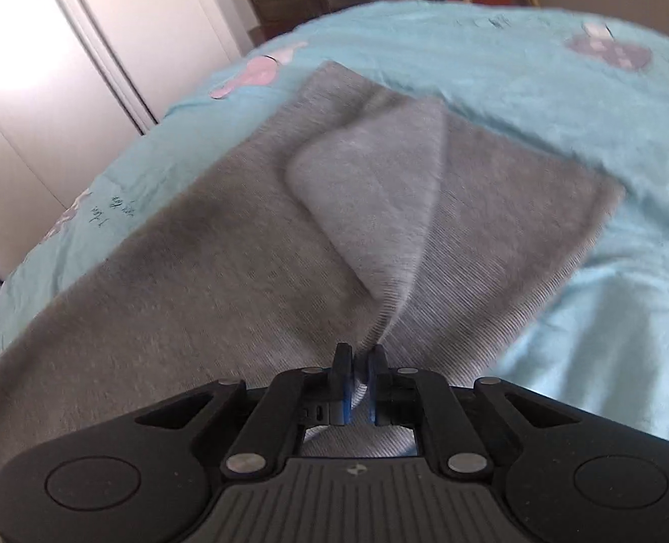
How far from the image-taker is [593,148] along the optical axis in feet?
0.600

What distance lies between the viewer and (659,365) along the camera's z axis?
12.1cm

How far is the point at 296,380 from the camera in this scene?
0.092m

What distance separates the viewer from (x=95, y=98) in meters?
0.944

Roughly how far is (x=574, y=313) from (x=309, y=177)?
0.561ft

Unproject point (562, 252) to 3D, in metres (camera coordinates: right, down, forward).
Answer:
(0.114, -0.009, 0.164)

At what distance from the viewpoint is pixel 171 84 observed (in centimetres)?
110.1

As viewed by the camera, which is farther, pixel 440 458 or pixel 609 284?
pixel 609 284

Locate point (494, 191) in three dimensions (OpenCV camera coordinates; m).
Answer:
(0.092, -0.046, 0.201)

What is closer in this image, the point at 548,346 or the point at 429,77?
the point at 548,346

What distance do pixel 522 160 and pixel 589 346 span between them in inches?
4.77

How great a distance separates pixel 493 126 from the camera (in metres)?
0.236

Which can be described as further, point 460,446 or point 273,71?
point 273,71

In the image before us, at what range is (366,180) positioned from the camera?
0.733ft

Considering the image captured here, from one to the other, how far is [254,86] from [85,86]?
3.039 ft

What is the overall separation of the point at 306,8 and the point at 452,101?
2.696 metres

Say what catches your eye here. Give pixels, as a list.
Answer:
- pants (211, 246)

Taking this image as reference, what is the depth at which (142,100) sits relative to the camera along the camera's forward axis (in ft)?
3.487
